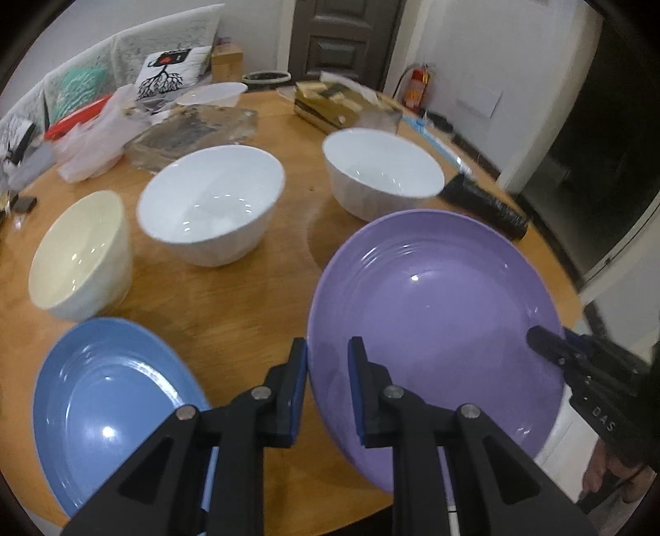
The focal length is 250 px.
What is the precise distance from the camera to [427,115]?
1427mm

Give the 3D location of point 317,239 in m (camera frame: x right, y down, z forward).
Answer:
(-0.010, -0.036, 0.232)

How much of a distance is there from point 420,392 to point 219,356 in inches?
5.50

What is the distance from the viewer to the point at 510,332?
16.2 cm

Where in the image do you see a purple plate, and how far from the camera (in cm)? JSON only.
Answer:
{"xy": [432, 313], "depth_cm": 16.9}

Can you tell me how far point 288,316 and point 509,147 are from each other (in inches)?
67.55

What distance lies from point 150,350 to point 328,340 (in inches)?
4.81

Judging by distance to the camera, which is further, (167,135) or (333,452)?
(167,135)

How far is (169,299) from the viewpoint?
0.179 metres

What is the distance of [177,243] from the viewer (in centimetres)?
13.7

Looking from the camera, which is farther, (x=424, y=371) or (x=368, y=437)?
(x=424, y=371)

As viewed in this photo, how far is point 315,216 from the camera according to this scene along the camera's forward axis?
24.7 centimetres

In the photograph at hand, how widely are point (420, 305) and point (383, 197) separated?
90 millimetres

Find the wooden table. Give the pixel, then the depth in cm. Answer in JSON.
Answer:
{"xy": [231, 297], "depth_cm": 18.9}

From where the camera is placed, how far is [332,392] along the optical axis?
117 mm

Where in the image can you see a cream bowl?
(82, 252)

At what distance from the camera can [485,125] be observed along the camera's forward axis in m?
1.214

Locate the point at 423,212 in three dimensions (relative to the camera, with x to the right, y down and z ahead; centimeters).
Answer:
(6.9, -4.8, 17.0)

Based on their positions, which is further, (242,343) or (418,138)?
(418,138)

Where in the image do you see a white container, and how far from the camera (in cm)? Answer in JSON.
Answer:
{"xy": [214, 93], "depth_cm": 39.4}

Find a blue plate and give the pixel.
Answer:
(111, 404)

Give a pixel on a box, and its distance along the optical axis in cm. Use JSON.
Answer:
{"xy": [330, 103], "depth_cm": 30.1}

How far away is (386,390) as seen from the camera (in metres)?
0.080
